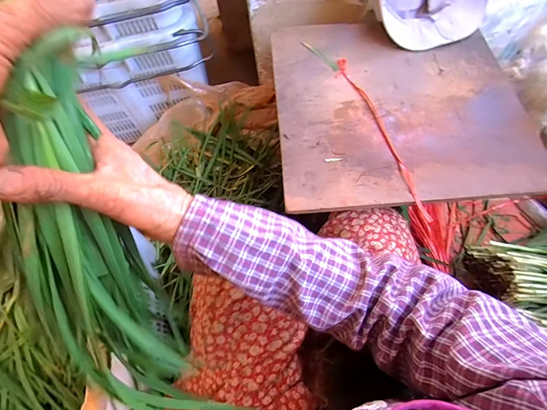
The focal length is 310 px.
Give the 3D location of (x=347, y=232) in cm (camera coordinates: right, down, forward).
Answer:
(11.9, 4.6, 49.1)

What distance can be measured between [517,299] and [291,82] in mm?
617

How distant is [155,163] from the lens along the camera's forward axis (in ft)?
3.02

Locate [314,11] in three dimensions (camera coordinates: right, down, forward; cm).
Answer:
(10.4, -48.0, 77.7)

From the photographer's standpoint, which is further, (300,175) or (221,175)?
(221,175)

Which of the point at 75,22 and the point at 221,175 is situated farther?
the point at 221,175

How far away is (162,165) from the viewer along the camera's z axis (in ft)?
2.91

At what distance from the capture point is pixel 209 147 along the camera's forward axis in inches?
33.82

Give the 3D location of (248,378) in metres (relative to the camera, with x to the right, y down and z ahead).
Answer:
(-0.029, 0.204, 0.360)

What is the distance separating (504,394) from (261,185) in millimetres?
650

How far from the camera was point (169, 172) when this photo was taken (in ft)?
2.84

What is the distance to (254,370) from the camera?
36.2 centimetres

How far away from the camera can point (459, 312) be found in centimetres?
24.7

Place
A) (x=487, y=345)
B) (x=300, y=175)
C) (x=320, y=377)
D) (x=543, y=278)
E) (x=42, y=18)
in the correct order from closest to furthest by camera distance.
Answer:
(x=42, y=18) → (x=487, y=345) → (x=320, y=377) → (x=300, y=175) → (x=543, y=278)

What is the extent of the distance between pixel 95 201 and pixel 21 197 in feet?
0.12

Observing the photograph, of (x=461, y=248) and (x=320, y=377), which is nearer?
(x=320, y=377)

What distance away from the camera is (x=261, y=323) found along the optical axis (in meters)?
0.38

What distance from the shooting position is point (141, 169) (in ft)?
0.78

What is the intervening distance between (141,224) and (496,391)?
0.25m

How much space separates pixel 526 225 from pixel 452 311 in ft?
2.72

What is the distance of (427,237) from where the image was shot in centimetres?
79.6

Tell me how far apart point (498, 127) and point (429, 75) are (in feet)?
0.53

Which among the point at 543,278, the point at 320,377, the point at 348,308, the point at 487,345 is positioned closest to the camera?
the point at 487,345
